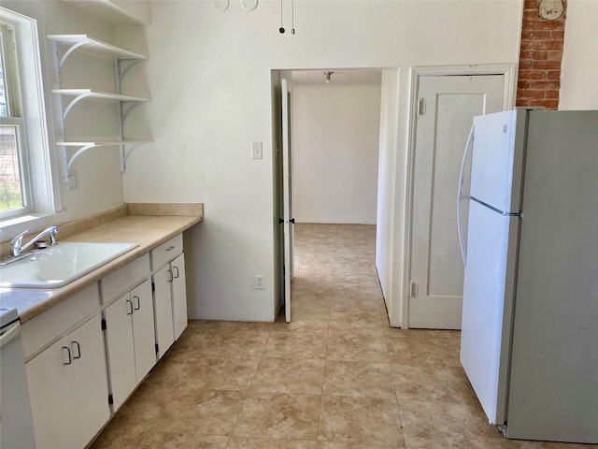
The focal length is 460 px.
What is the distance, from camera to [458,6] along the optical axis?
3184 millimetres

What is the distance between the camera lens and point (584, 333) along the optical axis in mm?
2203

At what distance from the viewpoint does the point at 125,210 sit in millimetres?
3639

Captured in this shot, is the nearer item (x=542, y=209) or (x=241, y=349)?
(x=542, y=209)

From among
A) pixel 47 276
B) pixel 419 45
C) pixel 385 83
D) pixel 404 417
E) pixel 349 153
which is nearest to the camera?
pixel 47 276

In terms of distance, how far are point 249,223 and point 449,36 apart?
6.55 ft

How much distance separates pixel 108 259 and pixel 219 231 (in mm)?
1476

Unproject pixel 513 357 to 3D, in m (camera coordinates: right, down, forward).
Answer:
(1.05, 0.65, 2.27)

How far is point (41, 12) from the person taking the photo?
256 centimetres

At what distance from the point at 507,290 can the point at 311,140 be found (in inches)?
232

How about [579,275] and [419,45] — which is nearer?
[579,275]

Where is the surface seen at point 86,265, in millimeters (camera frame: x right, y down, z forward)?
(-1035, 198, 2242)

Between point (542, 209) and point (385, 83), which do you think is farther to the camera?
point (385, 83)

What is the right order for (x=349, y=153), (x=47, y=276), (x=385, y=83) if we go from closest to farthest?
1. (x=47, y=276)
2. (x=385, y=83)
3. (x=349, y=153)

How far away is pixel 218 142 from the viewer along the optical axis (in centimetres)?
355

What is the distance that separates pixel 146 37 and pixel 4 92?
4.17 ft

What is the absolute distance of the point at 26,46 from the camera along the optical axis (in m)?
2.52

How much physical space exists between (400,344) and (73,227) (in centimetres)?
238

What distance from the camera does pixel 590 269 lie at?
7.06ft

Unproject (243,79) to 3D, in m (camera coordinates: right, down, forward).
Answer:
(-0.42, -1.09, 3.46)

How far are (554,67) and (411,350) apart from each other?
2235 mm

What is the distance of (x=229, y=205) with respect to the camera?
3643 millimetres

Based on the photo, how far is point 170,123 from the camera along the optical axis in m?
3.56
